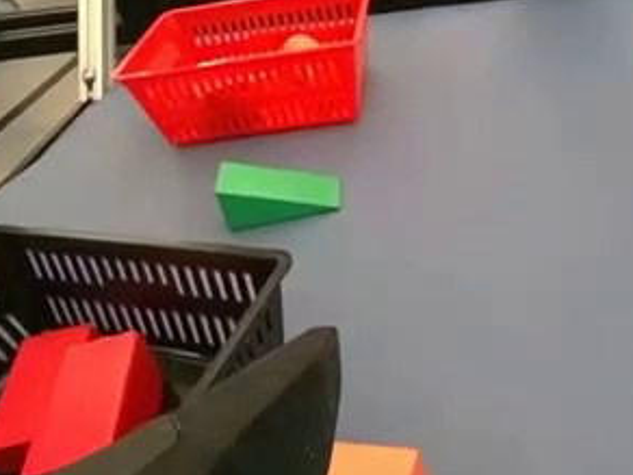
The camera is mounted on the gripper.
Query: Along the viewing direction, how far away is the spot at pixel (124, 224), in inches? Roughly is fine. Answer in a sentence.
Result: From the lens, the spot at pixel (124, 224) is about 16 in away.
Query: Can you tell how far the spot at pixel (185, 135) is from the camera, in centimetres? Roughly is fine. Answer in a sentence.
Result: In camera coordinates, the spot at pixel (185, 135) has a depth of 47 cm.
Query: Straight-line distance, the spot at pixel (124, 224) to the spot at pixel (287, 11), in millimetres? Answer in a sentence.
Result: The Euclidean distance from the spot at pixel (124, 224) to the spot at pixel (287, 11) measures 198 mm.
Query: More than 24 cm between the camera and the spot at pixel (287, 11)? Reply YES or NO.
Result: YES
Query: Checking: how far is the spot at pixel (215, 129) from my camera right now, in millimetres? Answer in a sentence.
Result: Relative to the camera, the spot at pixel (215, 129) sits at a depth of 462 mm.
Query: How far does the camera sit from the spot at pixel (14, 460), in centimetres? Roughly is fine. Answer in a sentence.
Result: The range from the camera to the spot at pixel (14, 460) is 28 cm.
